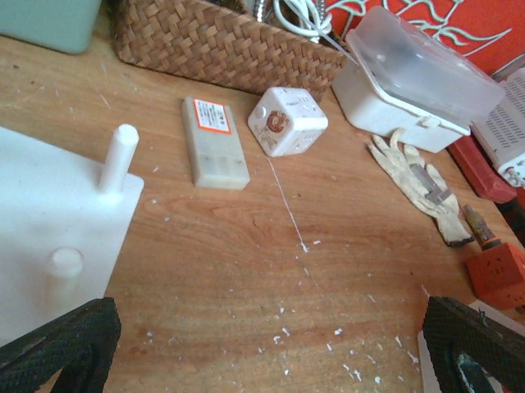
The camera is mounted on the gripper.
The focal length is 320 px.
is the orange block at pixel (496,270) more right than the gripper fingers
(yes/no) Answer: Yes.
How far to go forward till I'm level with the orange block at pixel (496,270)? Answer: Approximately 25.7cm.
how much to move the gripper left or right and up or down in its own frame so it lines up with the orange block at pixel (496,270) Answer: 28.8cm right, 18.3cm down.
